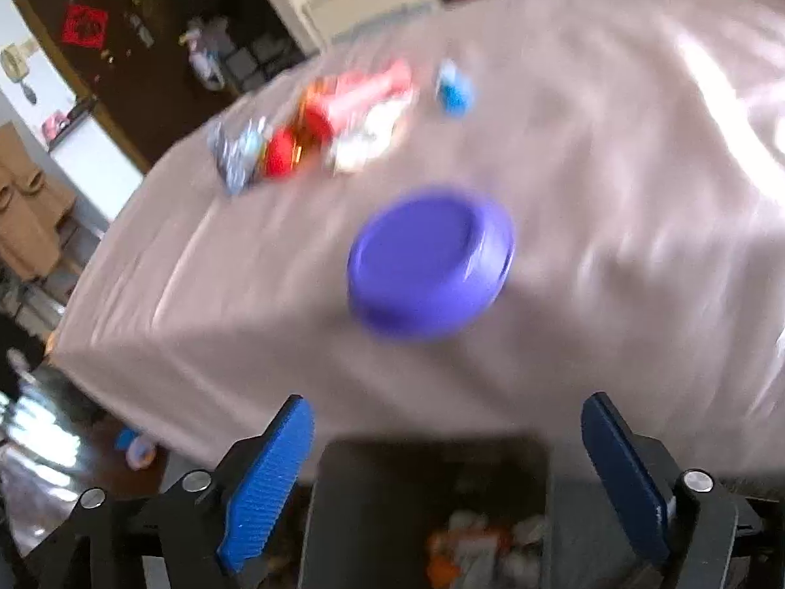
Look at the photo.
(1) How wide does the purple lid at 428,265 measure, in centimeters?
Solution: About 6.9cm
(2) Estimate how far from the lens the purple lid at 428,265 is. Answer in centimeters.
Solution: About 15.4cm
